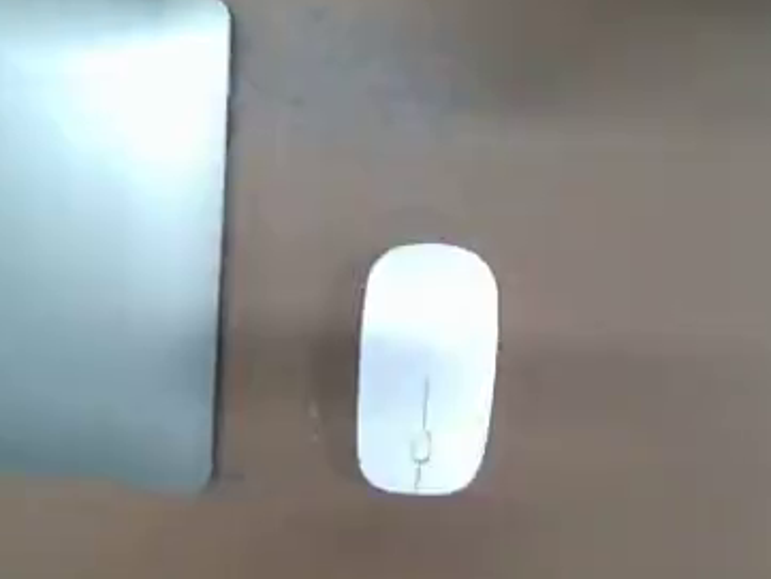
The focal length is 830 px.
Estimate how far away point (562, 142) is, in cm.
35.0
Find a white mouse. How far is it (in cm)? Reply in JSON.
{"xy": [430, 310], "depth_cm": 35.4}
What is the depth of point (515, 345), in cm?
36.9
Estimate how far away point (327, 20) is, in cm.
34.0
